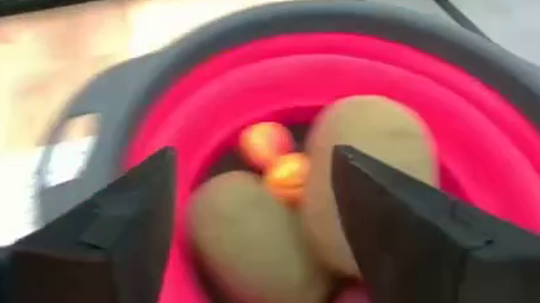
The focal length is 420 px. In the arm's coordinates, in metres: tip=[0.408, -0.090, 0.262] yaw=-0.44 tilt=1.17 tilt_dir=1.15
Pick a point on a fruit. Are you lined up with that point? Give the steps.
Fruit: at (266, 273)
Spot straight below the gripper: (246, 285)
Offset right in the image ≈ 0.007 m
Offset up in the image ≈ 0.003 m
Image right, in the arm's axes = (cos(yaw), sin(yaw)) = (cos(-0.44), sin(-0.44)) = (0.905, -0.426)
Image up, in the arm's axes = (-sin(yaw), cos(yaw)) = (0.426, 0.905)
Move = offset right × image right + offset up × image up = 0.007 × (0.905, -0.426) + 0.003 × (0.426, 0.905) = (0.008, 0.000) m
Target = tip + move = (0.408, -0.090) + (0.008, 0.000) = (0.416, -0.090) m
Distance to move = √(0.008² + 0.000²) = 0.008 m
Lined up (within 0.02 m)? 0.008 < 0.02, so yes
